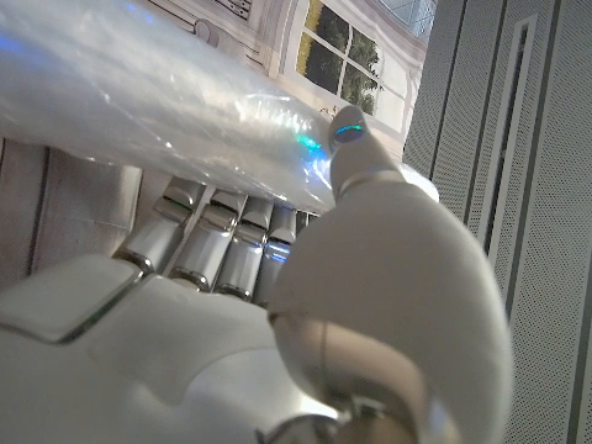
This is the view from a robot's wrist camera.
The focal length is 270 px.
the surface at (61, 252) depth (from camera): 14.5 in
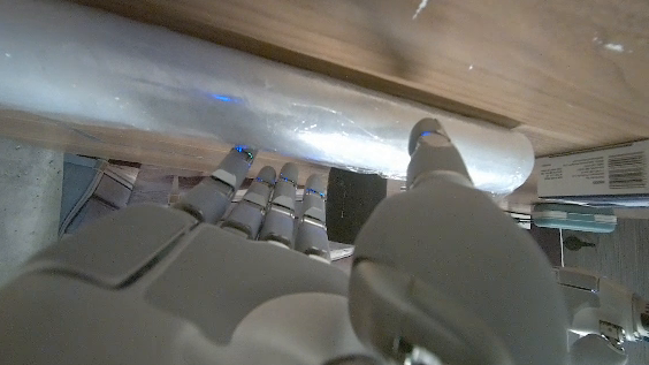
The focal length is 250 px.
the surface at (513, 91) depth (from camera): 6.0 in
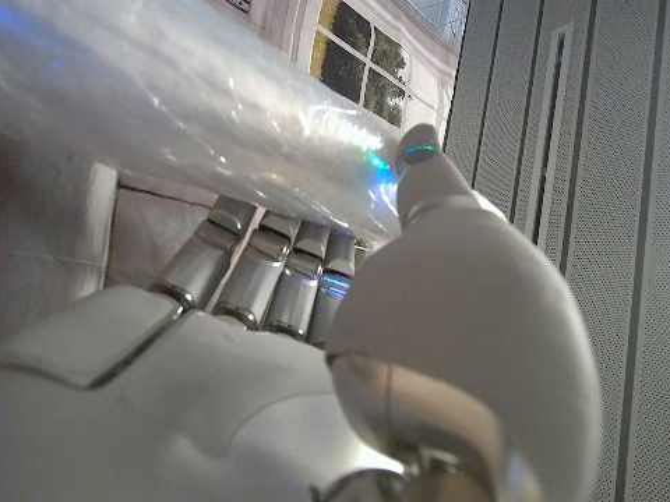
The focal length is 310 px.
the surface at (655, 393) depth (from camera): 35.8 in
